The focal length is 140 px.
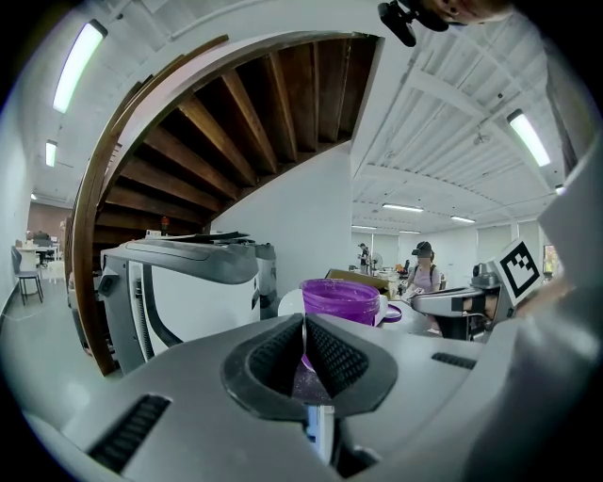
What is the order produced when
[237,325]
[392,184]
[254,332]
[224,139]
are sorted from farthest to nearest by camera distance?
[392,184] → [224,139] → [237,325] → [254,332]

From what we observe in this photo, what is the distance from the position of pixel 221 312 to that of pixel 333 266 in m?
1.395

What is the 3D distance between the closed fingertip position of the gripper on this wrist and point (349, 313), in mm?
124

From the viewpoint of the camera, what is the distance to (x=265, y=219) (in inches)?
63.21

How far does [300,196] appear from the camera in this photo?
1.591 meters

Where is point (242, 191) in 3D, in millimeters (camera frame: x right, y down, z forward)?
(-696, -633, 1585)

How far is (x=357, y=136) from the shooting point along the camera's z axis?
1327 millimetres

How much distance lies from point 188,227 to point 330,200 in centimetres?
180.0

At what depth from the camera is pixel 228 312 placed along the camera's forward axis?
38.0cm

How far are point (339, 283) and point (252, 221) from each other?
146.4 centimetres

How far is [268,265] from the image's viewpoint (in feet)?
3.837

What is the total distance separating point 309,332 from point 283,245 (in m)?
1.524

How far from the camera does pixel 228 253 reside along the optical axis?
444mm

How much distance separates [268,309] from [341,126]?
214.2 cm

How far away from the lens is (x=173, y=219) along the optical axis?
1.249m

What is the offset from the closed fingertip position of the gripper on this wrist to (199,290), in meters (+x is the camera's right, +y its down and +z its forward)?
(-0.286, 0.075, 0.223)

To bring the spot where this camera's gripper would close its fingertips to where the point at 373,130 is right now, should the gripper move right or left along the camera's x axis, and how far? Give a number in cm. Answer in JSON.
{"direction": "right", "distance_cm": 78.0}

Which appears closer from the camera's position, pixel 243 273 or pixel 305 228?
pixel 243 273

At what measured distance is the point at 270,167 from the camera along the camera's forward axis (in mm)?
1411

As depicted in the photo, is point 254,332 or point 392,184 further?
point 392,184

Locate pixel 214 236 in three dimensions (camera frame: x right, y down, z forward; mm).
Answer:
(-342, -29, 514)

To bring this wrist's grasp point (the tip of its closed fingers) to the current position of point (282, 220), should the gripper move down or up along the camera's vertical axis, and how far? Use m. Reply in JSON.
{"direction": "up", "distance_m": 0.319}

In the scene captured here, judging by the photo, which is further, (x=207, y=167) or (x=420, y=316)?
(x=207, y=167)

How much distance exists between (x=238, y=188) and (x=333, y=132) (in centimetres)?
128.8

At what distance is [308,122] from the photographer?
109.3cm

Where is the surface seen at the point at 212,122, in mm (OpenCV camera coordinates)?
(-593, -820, 691)

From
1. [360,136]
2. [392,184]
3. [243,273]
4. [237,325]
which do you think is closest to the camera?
[237,325]
